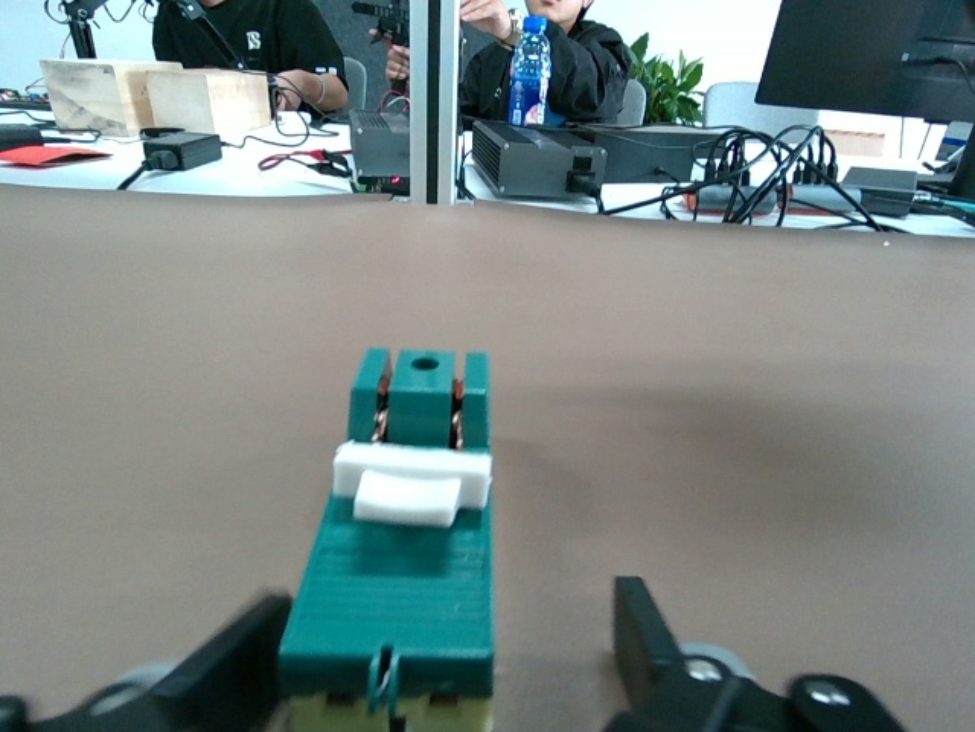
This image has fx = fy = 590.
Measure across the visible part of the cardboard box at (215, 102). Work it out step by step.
Real span ≈ 20.0 cm
Endpoints: (151, 102), (270, 102)
Apparent span = 270 − 151 = 119 px
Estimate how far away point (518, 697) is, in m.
0.14
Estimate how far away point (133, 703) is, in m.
0.10
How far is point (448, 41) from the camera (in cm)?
46.9
